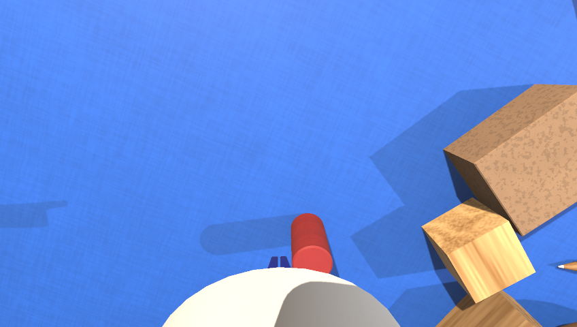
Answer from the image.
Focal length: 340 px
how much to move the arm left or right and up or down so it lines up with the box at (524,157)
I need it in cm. 17.1 centimetres to the right; 2.9 centimetres up
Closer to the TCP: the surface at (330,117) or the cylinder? the cylinder
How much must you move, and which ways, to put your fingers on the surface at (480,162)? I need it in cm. 14.1 centimetres to the right; 2.5 centimetres up; 8.0 centimetres forward
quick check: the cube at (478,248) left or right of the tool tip right
